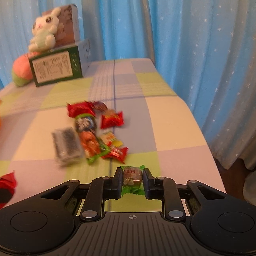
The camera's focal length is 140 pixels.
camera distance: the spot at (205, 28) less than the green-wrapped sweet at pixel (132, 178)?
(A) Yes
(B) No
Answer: (B) No
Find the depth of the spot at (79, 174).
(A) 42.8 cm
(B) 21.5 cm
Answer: (B) 21.5 cm
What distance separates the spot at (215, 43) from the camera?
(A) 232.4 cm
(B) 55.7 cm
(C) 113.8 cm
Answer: (B) 55.7 cm
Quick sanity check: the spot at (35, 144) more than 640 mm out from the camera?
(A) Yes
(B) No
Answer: (B) No
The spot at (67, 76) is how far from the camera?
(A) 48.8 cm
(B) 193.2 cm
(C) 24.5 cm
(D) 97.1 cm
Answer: (A) 48.8 cm
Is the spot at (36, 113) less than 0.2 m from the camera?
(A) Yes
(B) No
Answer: (B) No
